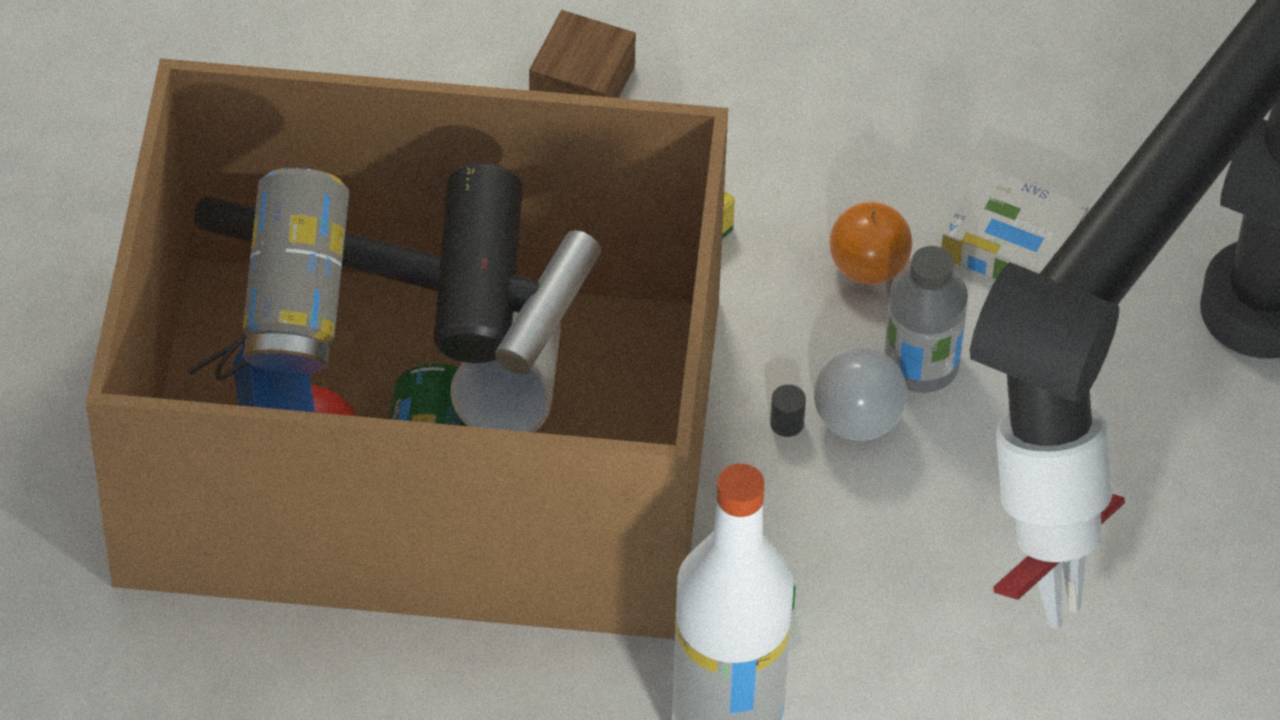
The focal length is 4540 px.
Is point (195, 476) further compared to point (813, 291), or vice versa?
point (813, 291)

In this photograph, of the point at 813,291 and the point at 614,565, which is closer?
the point at 614,565

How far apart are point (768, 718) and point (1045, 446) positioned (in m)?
0.271

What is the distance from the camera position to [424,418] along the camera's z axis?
125.04 inches

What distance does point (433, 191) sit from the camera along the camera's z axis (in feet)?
10.671

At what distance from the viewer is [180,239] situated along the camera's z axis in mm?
3290

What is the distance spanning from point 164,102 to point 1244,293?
0.791m

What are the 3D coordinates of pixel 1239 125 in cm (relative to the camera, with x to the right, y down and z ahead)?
(39.6, -15.5, 300.0)

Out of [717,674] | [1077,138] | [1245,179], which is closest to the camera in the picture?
[717,674]

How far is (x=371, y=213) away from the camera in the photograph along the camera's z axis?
328.0 centimetres

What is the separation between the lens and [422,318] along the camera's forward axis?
3316 mm

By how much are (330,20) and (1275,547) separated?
0.840 m

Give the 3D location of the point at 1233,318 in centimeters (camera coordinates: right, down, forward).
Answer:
(43.0, -3.0, 328.8)

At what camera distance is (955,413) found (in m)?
3.276

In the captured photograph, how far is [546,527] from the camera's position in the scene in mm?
3062

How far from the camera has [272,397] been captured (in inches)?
122.86

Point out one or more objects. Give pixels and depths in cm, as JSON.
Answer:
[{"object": "block", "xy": [584, 58], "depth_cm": 341.8}, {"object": "bottle", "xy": [733, 613], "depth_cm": 293.2}]

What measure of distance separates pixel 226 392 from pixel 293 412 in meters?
0.286
